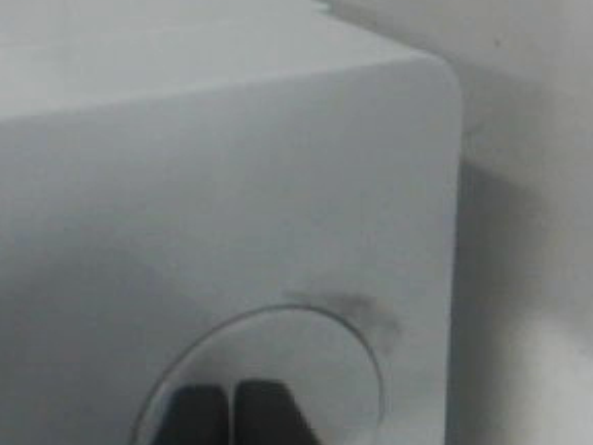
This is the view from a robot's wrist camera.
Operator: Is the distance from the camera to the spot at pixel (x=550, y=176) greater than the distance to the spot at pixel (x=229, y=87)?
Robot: yes
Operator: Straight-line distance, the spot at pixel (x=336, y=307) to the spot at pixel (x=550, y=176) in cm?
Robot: 3.8
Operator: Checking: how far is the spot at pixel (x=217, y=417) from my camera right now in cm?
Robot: 10.8
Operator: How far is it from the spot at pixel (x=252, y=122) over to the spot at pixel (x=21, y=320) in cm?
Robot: 3.2
